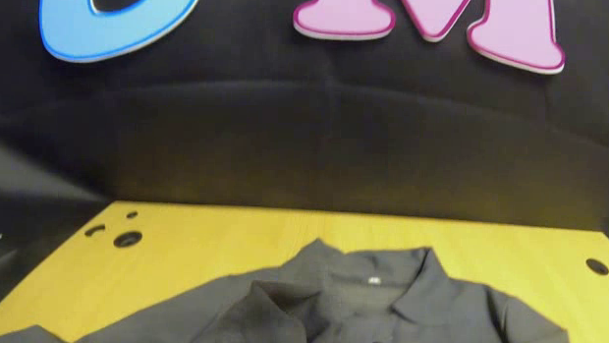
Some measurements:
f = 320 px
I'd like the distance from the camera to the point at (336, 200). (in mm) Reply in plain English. The point at (336, 200) appears at a camera distance of 524 mm.
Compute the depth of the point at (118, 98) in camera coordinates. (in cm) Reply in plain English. The distance from the camera to the point at (118, 98) is 41.7 cm.
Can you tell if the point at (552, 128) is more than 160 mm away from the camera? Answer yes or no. Yes.
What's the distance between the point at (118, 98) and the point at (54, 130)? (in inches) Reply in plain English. The distance of the point at (118, 98) from the point at (54, 130) is about 7.2 in.
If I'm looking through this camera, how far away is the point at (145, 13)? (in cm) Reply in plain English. Measured from the camera, the point at (145, 13) is 32.7 cm away.
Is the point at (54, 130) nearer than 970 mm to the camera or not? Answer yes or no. Yes.
